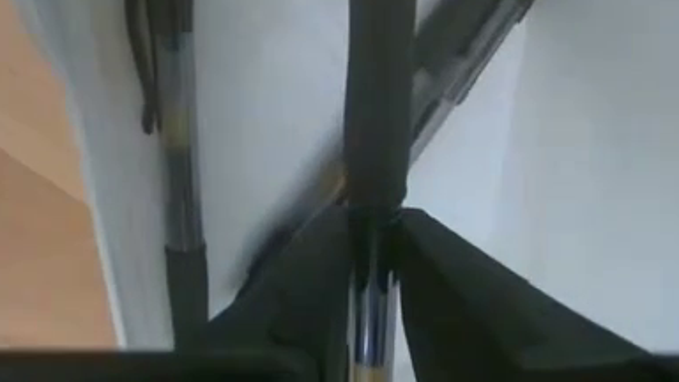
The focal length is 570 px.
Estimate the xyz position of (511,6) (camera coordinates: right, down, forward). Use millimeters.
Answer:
(50, -54, 167)

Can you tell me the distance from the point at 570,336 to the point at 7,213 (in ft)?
0.442

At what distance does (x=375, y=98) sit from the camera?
89 mm

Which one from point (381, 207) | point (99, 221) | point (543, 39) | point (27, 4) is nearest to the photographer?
point (381, 207)

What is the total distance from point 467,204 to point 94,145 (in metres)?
0.123

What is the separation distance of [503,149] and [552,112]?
0.80 inches

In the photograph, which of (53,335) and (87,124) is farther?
(53,335)

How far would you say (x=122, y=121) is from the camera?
14.3 centimetres

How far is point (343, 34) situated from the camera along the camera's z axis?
155 mm

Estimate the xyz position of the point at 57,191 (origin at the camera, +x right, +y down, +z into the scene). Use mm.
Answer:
(-73, 0, 145)

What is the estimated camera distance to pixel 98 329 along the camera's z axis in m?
0.171

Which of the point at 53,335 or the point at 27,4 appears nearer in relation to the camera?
the point at 27,4

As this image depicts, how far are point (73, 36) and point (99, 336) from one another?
9.1cm

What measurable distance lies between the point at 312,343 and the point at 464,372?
0.022m

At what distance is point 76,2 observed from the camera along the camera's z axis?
0.125 meters

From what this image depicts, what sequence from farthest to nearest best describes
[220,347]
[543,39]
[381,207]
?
[543,39], [381,207], [220,347]

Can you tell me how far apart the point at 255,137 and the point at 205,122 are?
1.5 cm

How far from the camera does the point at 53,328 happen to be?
164mm

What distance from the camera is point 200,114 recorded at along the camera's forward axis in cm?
15.0

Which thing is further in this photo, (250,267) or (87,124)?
(250,267)

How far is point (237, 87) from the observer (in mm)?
150

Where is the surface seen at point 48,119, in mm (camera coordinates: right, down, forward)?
(-71, -17, 136)

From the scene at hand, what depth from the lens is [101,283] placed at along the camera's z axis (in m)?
0.164
